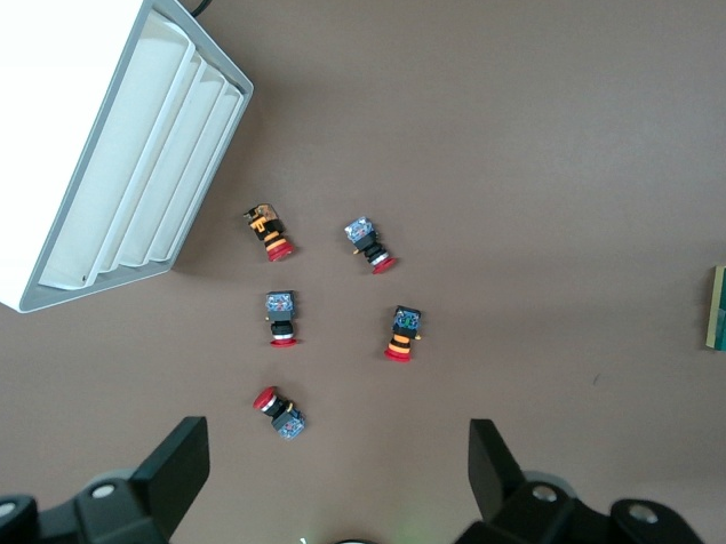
The spot at pixel x=213, y=470 is how far from the camera (m)? -> 0.68 m
For this image, determine the depth of the spot at pixel x=608, y=262. I need it in m. -> 0.64 m
Estimate how far from the lens the spot at pixel x=254, y=76 is. I need it in m. -> 0.60 m
Estimate the distance from the camera to the spot at pixel x=668, y=312. I need it in m. -> 0.64 m
Is the spot at pixel x=193, y=224 nearer than 0.4 m to the camera or not? Return a boolean. -> False
What's the distance to the spot at pixel x=278, y=398 from the camera position (m)? -> 0.66 m
Could you work out the distance between the spot at pixel x=193, y=224 and the spot at pixel x=608, y=262 (m)? -> 0.60 m
